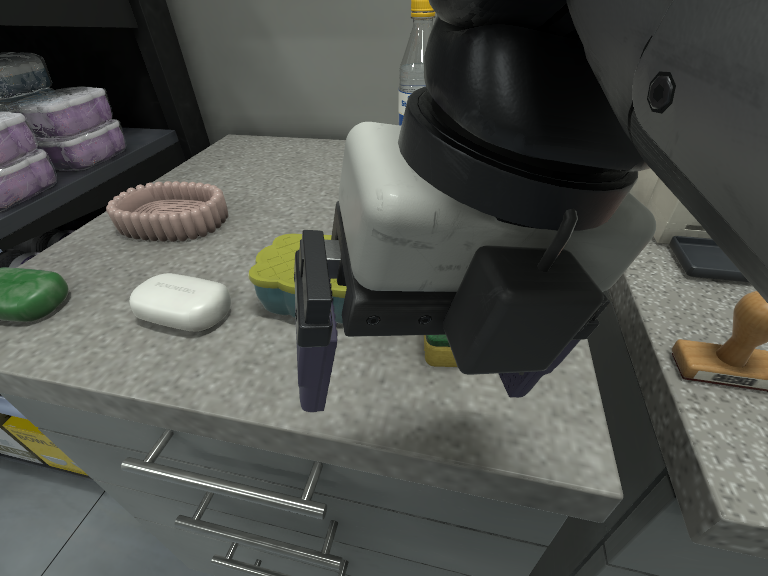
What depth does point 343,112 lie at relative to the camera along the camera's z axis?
70.7 centimetres

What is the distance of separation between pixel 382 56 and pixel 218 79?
31.4cm

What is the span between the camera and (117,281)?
41.2 centimetres

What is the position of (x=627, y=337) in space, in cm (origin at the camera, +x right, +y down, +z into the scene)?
(23.2, 4.7, 37.2)

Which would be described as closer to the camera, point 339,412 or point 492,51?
point 492,51

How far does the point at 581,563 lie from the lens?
41.9 cm

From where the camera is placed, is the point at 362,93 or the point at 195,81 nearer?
the point at 362,93

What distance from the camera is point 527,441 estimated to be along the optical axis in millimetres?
261

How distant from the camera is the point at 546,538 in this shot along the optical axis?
0.355 meters

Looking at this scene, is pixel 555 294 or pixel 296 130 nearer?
pixel 555 294

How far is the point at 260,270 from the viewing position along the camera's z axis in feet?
1.125

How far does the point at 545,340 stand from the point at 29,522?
4.899 ft

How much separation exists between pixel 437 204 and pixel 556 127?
31 mm

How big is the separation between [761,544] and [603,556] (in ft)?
0.575

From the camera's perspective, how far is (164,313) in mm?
334

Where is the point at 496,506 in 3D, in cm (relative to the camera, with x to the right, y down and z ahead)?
(9.7, 18.9, 33.8)

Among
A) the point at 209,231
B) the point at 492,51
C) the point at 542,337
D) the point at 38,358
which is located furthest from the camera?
the point at 209,231

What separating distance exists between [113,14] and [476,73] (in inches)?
29.47

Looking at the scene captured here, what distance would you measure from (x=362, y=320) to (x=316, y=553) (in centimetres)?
41.1

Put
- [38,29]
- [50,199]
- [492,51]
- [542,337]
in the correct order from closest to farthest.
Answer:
[492,51] < [542,337] < [50,199] < [38,29]

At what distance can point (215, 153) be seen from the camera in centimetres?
69.8

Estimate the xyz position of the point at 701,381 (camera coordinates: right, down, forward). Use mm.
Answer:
(237, 70, 292)

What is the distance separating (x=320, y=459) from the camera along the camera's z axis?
0.290 metres
